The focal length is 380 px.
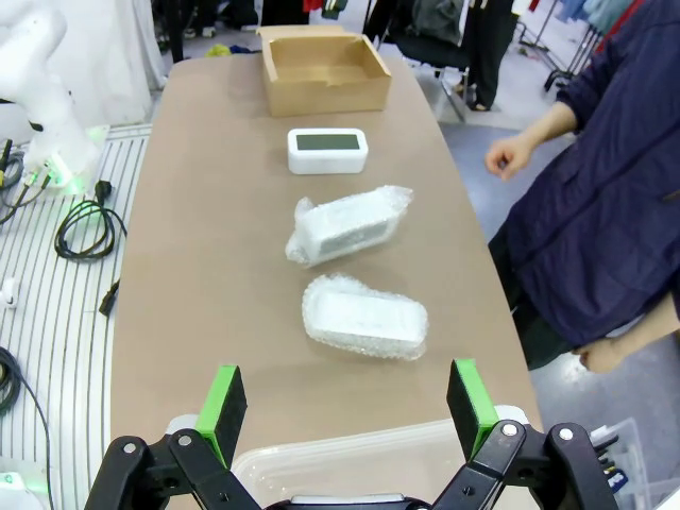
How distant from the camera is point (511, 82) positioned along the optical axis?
106.85 inches

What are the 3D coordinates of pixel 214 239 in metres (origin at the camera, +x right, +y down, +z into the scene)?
(-0.195, -0.035, 0.574)

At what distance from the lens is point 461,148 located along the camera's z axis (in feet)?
7.03

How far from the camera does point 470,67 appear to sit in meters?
2.22

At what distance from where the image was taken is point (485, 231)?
1.84 metres

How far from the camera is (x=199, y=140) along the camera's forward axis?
26.65 inches

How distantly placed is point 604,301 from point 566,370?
1.16 m

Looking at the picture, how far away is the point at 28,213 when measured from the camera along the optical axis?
2.299 ft

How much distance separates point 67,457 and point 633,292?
99.7 cm

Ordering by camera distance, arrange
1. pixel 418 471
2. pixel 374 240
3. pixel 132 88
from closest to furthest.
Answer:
pixel 418 471, pixel 374 240, pixel 132 88

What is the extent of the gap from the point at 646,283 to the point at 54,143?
3.876 feet

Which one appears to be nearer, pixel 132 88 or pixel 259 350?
pixel 259 350

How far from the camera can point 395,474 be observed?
0.43 meters

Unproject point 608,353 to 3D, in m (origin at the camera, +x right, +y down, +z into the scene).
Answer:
(0.530, 0.180, 0.623)

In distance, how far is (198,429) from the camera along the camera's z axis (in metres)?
0.10

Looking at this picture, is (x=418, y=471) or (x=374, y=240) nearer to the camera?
(x=418, y=471)

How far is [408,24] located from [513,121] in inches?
38.79
